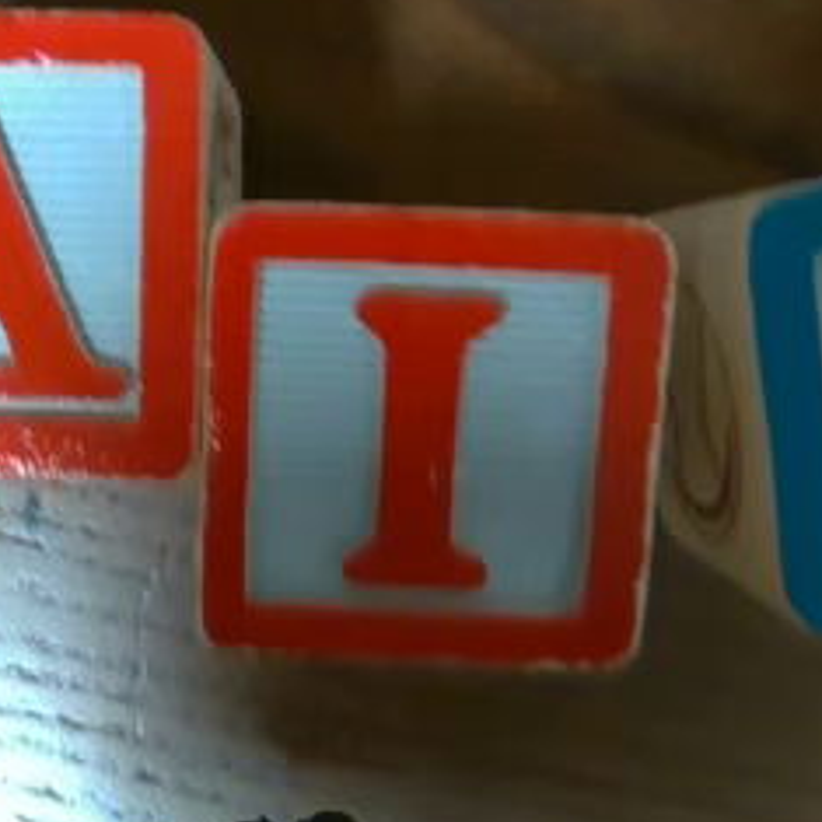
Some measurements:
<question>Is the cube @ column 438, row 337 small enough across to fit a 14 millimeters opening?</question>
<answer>No.</answer>
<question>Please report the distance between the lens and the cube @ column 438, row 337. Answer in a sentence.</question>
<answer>The depth is 73 millimeters.</answer>
